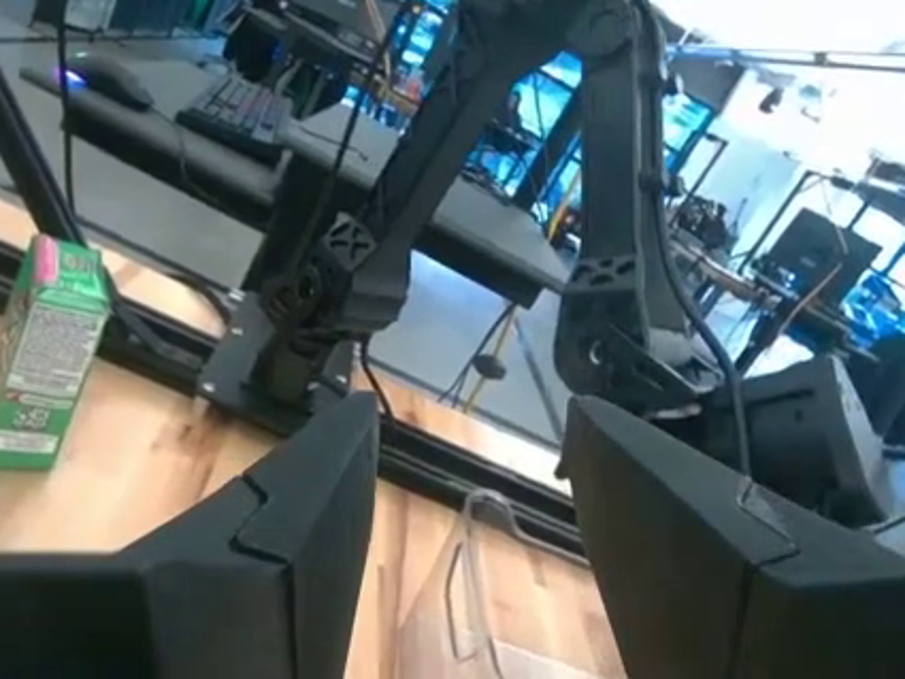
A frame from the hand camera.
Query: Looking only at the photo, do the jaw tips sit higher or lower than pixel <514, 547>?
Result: higher
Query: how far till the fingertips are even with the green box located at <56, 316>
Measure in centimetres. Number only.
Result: 24.5
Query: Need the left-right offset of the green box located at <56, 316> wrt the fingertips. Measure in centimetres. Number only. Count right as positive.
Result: -20.8
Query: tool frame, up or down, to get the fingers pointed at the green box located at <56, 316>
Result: down
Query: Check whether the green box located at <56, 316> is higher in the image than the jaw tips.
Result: yes
